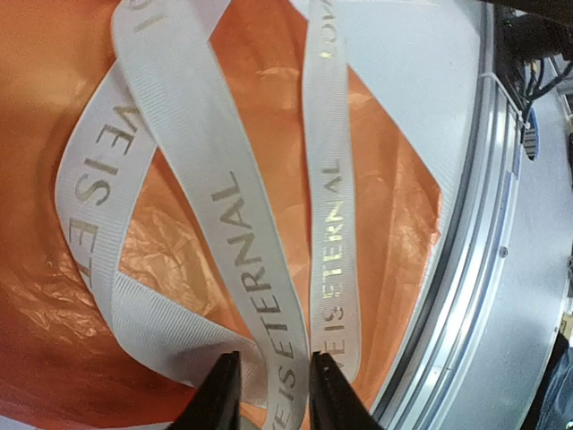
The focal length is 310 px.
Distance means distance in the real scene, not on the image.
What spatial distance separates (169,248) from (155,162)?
0.03 meters

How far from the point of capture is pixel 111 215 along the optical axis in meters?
0.07

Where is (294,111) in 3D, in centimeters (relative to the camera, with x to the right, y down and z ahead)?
(0.6, -4.0, 12.2)

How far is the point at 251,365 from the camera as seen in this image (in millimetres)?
96

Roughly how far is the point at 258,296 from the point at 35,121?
3.21 inches

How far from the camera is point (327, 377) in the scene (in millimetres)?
74

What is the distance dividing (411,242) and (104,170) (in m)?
0.13

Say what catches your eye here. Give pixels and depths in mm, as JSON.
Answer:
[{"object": "ribbon", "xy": [224, 206], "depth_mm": 84}]

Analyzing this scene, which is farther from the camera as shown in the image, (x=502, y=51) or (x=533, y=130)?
(x=533, y=130)

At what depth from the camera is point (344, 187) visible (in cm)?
13.1

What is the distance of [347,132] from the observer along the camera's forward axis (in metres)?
0.13

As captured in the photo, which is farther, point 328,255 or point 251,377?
point 328,255

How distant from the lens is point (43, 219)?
0.212 ft

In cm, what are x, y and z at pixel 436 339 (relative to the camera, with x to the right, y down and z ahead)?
(12.2, 10.1, 20.0)

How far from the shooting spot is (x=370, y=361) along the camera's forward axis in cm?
13.9

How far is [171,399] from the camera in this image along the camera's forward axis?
0.09 meters

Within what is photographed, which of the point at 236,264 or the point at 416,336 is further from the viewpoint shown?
the point at 416,336

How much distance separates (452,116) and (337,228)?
17.8 cm
